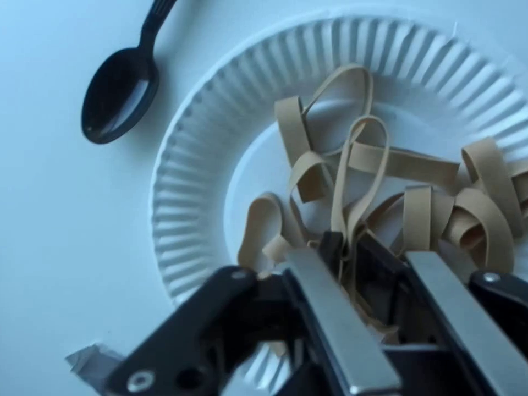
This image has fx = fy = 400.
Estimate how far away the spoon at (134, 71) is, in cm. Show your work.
Actual size ≈ 3.2 cm
Endpoints: (108, 58), (158, 83)
Size in pixels = √((158 - 108)² + (83 - 58)²) = 56 px
Distance = focal length × actual size / size in pixels = 400 × 3.2 / 56 = 22.9 cm
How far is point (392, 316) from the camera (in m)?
0.15
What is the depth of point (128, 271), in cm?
25.9
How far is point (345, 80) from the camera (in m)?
0.21
